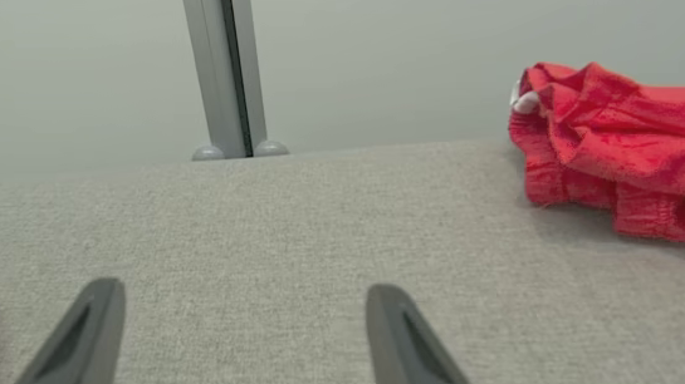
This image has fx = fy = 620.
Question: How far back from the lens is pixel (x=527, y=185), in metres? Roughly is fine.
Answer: It's roughly 0.30 metres from the lens.

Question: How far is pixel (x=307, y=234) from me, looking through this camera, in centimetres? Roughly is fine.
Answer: Maybe 29 centimetres.

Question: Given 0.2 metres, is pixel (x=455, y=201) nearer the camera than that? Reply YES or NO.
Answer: NO.

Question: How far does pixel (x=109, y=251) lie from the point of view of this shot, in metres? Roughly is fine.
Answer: Looks like 0.28 metres.

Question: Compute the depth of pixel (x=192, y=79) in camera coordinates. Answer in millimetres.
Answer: Somewhere near 647 millimetres.

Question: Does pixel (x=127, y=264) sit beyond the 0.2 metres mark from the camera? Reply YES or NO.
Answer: YES.

